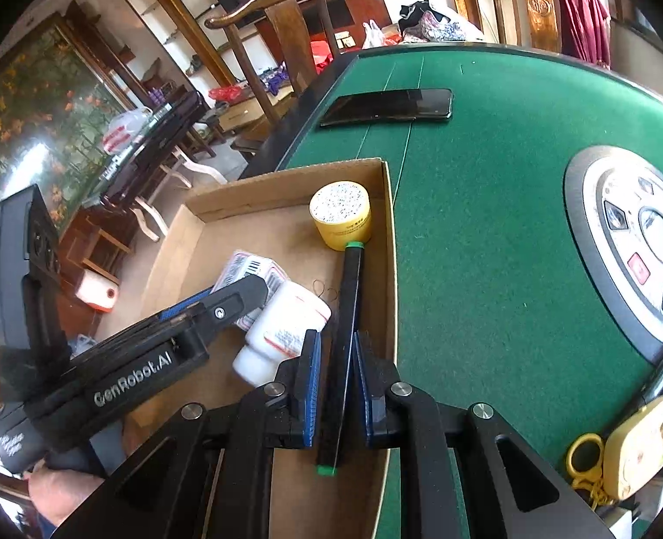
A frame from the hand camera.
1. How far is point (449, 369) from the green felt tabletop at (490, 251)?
~8.2 cm
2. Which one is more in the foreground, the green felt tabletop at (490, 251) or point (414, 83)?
the green felt tabletop at (490, 251)
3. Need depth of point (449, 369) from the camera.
~13.4 cm
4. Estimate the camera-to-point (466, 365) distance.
~13.2 cm
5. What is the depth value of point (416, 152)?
~22.3 cm
